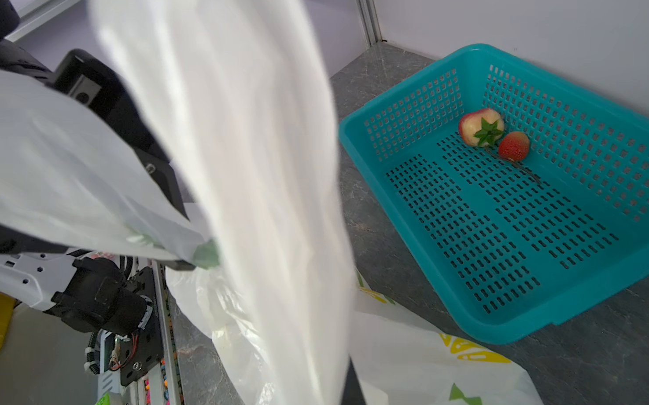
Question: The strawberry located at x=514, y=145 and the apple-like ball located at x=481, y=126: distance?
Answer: About 5.0 centimetres.

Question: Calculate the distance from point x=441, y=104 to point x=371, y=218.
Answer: approx 21.5 centimetres

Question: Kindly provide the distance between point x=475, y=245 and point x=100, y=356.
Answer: Just about 64.2 centimetres.

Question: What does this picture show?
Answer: It shows a white plastic bag close to the camera, beside a teal basket with two strawberry-like items on a dark grey surface.

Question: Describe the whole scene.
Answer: A teal plastic basket with a slotted bottom sits on a dark grey surface, holding a pale red fruit-like item with green leaves and a smaller red strawberry. A blurry white plastic bag with some yellow and green printing fills much of the foreground. Black and white mechanical parts are visible on the left, and pale walls are behind.

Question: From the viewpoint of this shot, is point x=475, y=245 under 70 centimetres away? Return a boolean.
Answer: true

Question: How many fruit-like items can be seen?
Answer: Two

